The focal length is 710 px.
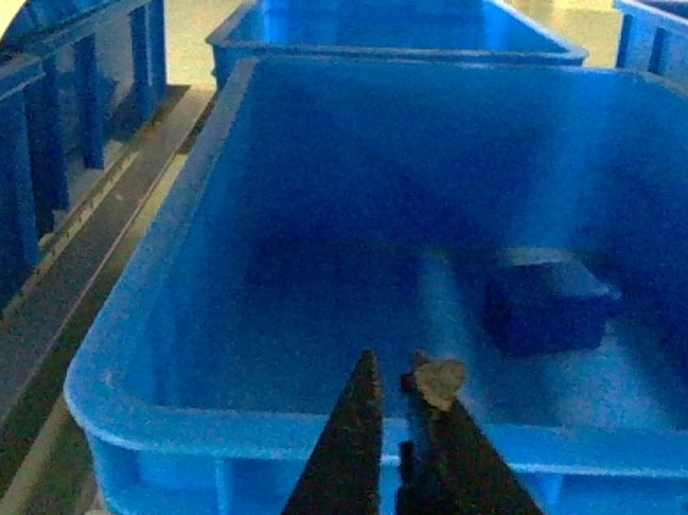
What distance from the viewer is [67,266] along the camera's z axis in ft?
1.737

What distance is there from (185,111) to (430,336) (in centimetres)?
54.6

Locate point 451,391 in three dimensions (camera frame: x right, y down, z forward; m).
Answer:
(0.013, 0.017, 0.090)

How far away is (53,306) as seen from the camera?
1.576ft

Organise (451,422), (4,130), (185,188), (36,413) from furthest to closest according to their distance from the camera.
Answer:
(4,130) > (36,413) > (185,188) > (451,422)

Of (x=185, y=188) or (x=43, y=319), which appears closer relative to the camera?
(x=185, y=188)

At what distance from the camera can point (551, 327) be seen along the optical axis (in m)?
0.474

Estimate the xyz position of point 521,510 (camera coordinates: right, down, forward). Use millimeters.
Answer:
(17, 25, 71)

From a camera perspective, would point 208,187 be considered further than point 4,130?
No

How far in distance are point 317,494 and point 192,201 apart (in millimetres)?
228

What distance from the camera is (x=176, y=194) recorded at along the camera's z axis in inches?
11.61

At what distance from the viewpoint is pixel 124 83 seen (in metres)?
0.795

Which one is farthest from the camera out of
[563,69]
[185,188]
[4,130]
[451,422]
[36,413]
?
[563,69]

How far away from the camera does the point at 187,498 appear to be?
0.179 meters

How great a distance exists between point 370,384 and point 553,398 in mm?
386

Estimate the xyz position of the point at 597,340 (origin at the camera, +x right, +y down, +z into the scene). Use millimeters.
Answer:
(172, 56, 484)

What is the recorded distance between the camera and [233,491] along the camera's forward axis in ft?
0.576

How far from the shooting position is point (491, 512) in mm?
70

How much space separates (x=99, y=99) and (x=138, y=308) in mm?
538

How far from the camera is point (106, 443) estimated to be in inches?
6.80

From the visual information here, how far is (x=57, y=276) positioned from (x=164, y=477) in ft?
1.236

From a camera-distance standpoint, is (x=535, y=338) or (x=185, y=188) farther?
(x=535, y=338)

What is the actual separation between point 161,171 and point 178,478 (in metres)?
0.600
